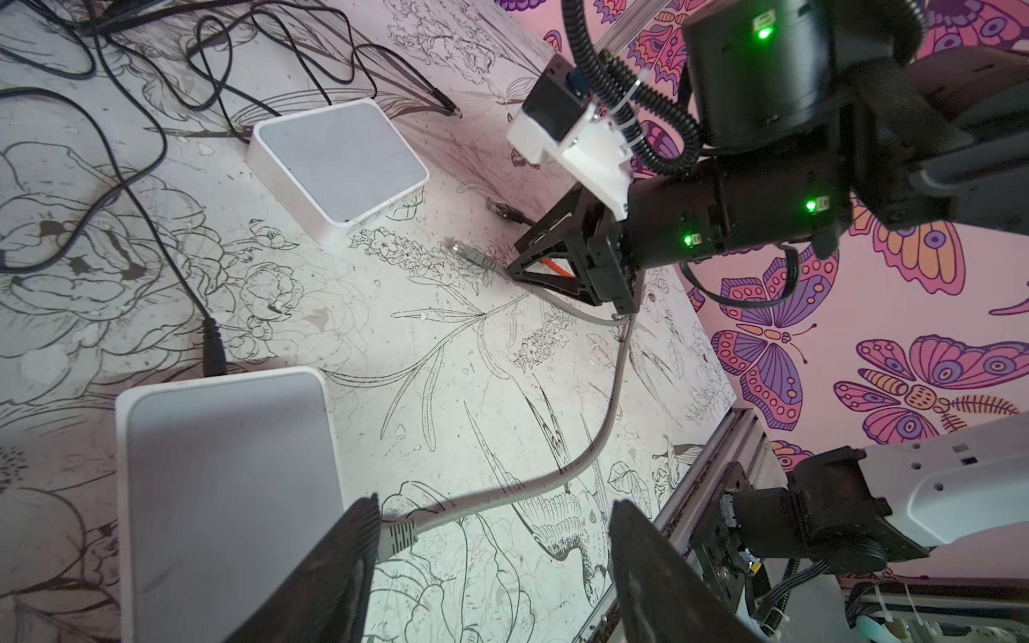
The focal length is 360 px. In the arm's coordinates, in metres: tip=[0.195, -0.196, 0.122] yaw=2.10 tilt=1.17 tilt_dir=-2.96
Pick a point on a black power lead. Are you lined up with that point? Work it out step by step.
Black power lead: at (215, 351)
Going straight down, the gripper lands at: (332, 544)
Gap right in the picture ≈ -0.070 m
Gap up in the picture ≈ 0.064 m
Picture right, in the arm's axes = (cos(yaw), sin(yaw)) = (cos(2.10), sin(2.10)) = (-0.505, 0.863)
Picture up, in the arm's axes = (-sin(yaw), cos(yaw)) = (-0.863, -0.505)
Move = gap right · picture right + gap up · picture up = -0.070 · (-0.505, 0.863) + 0.064 · (-0.863, -0.505) = (-0.020, -0.093) m
Goal = tip + move = (0.195, -0.196) + (-0.020, -0.093) = (0.175, -0.289) m
Distance to move = √((-0.020)² + (-0.093)²) = 0.095 m
Lined up (within 0.02 m)? 0.095 ≥ 0.02, so no
